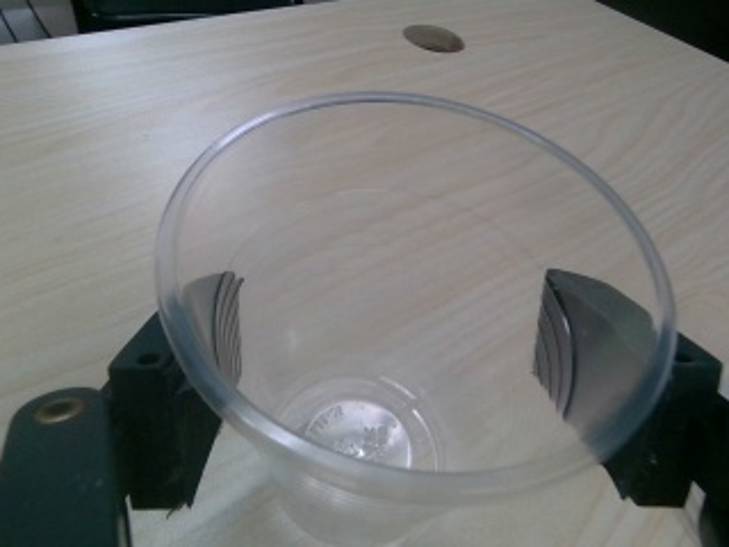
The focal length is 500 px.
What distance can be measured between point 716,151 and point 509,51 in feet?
0.541

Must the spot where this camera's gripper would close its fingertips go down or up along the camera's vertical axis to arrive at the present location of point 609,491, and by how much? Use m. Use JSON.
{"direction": "down", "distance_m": 0.064}

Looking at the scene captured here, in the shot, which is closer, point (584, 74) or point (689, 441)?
point (689, 441)

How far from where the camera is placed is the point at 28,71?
26.8cm

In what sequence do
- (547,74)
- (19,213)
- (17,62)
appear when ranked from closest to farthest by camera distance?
(19,213)
(17,62)
(547,74)

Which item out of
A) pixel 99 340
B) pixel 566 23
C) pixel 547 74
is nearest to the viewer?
pixel 99 340

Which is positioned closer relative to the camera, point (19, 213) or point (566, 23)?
point (19, 213)

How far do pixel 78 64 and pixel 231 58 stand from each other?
0.297 ft

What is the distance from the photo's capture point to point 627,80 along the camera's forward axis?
1.310ft

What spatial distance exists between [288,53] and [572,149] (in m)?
0.196

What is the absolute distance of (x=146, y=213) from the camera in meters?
0.212

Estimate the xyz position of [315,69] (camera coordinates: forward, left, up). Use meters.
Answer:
(0.325, 0.033, 0.135)

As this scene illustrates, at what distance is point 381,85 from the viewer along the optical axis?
1.063 ft

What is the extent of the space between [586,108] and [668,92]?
0.097 m

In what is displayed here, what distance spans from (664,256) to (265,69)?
254mm

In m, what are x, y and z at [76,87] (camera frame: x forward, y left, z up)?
(0.266, 0.160, 0.103)

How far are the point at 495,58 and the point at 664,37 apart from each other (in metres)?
0.219

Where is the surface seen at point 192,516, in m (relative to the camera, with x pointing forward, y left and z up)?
(0.138, 0.049, -0.069)

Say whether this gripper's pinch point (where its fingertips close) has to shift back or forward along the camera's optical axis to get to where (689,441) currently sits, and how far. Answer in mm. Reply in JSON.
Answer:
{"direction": "back", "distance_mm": 42}

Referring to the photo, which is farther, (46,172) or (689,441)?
(46,172)

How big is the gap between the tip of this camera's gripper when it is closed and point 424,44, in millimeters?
326

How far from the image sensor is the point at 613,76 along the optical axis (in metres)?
0.399

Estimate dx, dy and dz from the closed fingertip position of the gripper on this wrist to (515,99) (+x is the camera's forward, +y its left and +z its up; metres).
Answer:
(0.230, -0.100, 0.127)

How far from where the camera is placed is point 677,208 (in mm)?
287

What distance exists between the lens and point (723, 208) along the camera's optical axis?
29.5 cm

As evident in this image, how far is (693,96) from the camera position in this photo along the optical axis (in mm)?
400

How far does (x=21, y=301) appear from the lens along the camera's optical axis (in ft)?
0.565
